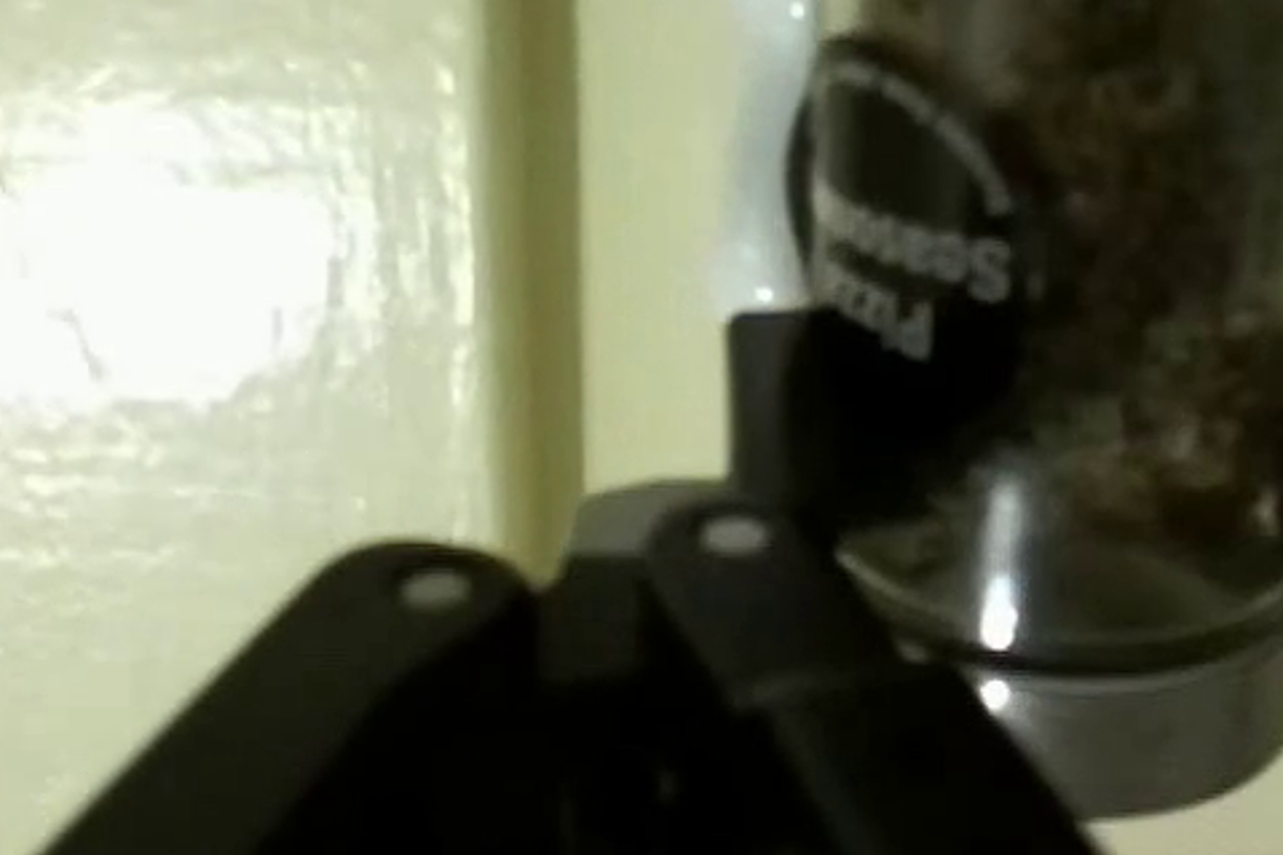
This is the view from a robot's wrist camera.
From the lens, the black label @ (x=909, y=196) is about 0.140 meters away.
